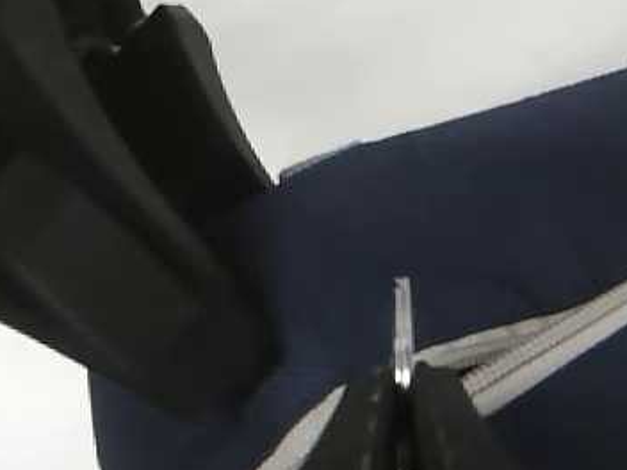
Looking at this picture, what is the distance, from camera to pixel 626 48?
47.3cm

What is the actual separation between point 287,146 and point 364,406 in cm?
39.4

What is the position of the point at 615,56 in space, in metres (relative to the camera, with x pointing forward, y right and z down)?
(0.471, 0.167, -0.099)

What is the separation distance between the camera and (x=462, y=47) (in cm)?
49.9

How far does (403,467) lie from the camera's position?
0.103 meters

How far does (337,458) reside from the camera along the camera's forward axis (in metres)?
0.092

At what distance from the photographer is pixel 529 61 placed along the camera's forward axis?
48.3 cm

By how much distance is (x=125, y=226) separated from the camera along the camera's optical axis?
155 millimetres

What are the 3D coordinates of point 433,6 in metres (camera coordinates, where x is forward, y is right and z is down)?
(0.520, 0.072, -0.137)

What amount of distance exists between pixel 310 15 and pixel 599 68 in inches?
6.99

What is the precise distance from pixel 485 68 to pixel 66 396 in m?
0.280

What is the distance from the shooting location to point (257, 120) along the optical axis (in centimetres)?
50.5

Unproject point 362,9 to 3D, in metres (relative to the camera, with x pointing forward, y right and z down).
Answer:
(0.531, 0.030, -0.136)

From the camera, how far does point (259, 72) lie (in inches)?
20.61

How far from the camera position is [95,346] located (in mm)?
154
